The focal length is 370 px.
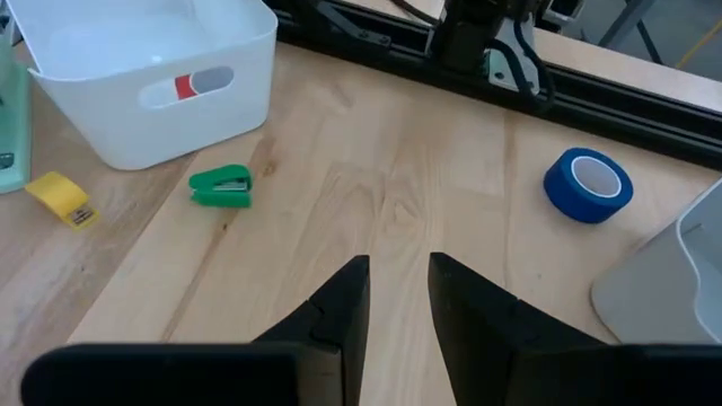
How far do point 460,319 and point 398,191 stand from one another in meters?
0.202

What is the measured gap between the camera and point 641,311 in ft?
0.698

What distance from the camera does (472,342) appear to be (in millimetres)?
73

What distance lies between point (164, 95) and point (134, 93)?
36 mm

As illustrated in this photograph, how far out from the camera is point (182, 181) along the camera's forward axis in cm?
25.1

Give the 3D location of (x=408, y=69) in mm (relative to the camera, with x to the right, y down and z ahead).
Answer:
(44, -132, 353)

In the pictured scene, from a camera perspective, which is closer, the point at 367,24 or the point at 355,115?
the point at 355,115

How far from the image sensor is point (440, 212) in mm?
273

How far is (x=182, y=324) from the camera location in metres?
0.199

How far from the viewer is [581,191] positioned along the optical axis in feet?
0.908

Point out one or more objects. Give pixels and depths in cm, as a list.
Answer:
- green stapler [221, 185]: 23.8 cm

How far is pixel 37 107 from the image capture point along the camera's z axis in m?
0.266

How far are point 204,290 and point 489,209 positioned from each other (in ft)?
0.683

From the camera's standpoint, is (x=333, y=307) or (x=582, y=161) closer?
(x=333, y=307)

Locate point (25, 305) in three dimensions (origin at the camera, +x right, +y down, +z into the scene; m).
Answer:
(-0.180, 0.053, 0.191)

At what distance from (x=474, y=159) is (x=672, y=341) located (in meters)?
0.177

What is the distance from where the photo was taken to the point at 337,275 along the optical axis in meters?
0.088
